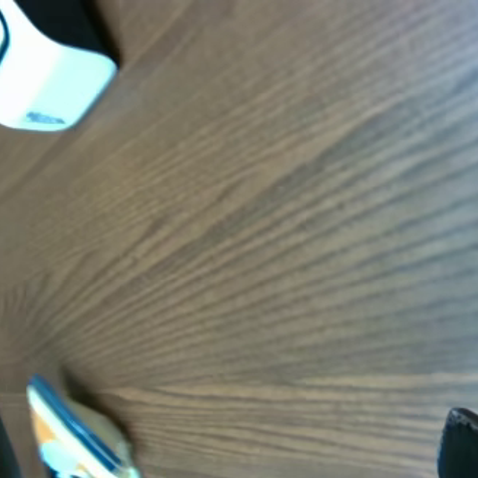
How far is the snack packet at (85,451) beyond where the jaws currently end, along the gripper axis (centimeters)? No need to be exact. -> approximately 23cm
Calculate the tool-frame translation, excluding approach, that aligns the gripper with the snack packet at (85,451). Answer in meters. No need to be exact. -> 0.11m left, then 0.25m down
